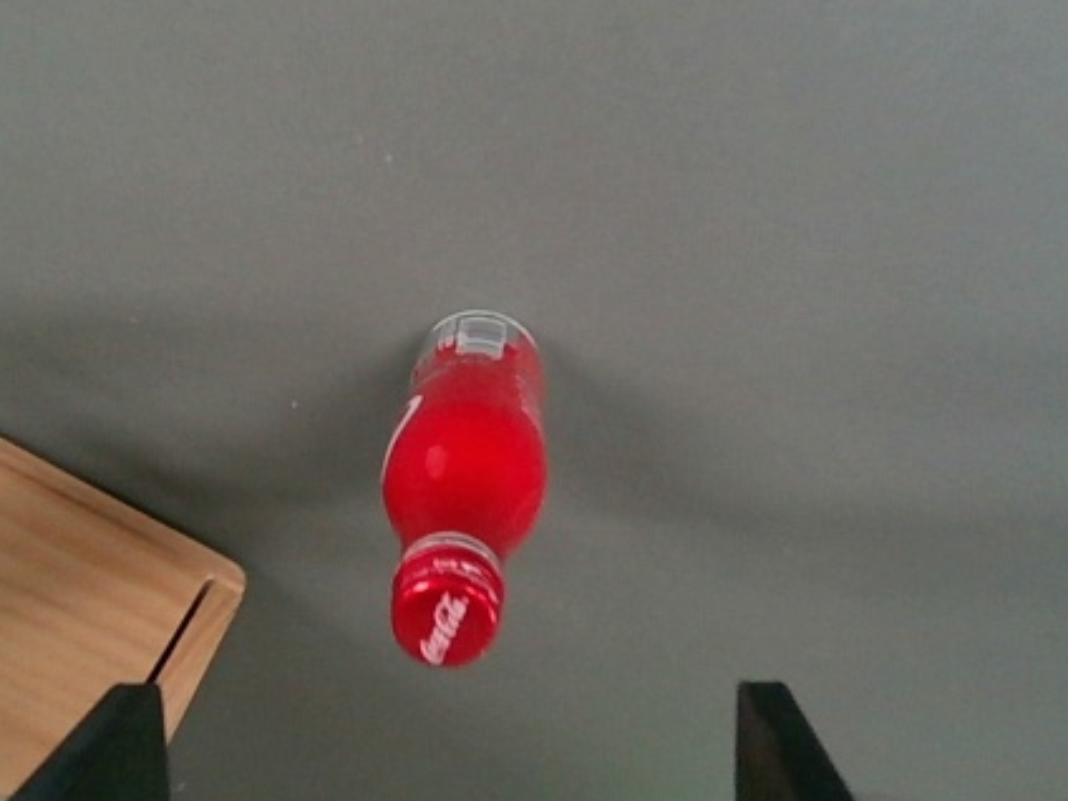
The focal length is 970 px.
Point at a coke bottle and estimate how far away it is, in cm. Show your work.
Position in the image: (464, 467)
Edges: (384, 487), (545, 487)
Size in pixels = 545 - 384 = 161 px
Physical size ~ 4.9 cm
Distance = focal length * physical size / size in pixels = 970 * 4.9 / 161 = 29.5 cm
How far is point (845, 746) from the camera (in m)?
0.472
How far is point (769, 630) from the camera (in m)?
0.450
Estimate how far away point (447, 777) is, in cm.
48.0
